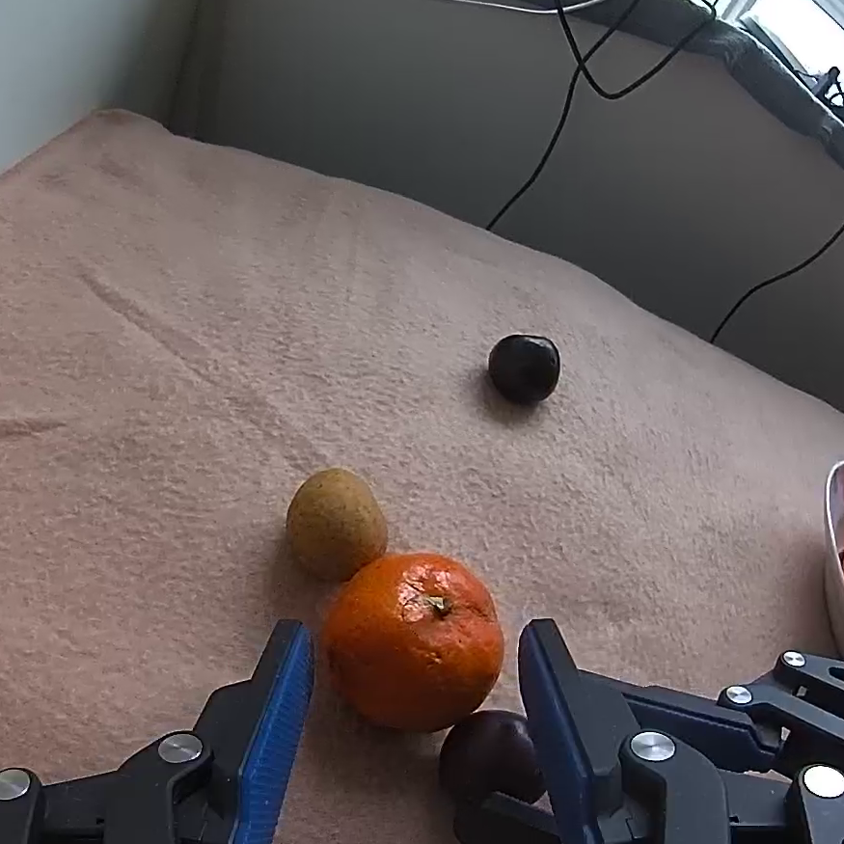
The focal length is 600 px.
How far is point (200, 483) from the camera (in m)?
0.149
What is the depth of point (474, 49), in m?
0.322
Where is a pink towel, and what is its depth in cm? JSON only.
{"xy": [43, 421], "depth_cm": 13.8}
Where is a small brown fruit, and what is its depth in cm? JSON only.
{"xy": [335, 522], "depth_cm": 13.7}
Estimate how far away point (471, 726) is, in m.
0.123
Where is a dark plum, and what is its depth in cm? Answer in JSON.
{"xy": [489, 753], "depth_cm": 11.8}
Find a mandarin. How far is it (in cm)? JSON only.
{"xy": [415, 639], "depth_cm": 11.5}
